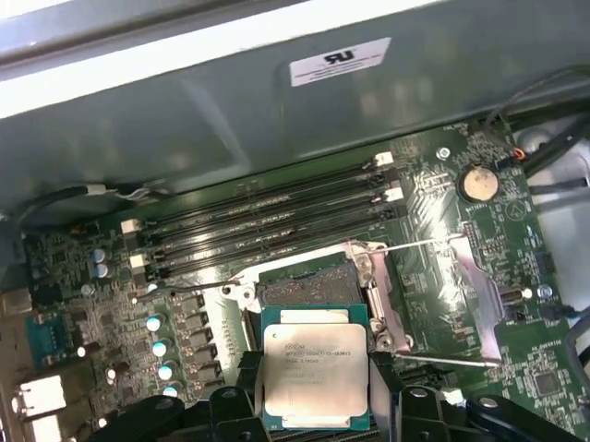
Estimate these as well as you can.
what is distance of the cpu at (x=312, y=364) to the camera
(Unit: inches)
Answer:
Approx. 5.9 in
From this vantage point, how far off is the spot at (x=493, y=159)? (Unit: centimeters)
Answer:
Approx. 22.0 cm
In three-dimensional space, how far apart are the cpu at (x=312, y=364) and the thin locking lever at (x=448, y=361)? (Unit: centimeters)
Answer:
Approx. 10.4 cm
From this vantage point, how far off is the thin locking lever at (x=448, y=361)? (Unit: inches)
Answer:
Approx. 8.3 in
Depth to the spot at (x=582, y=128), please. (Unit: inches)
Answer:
Approx. 8.9 in
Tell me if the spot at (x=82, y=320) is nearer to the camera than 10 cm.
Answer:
No
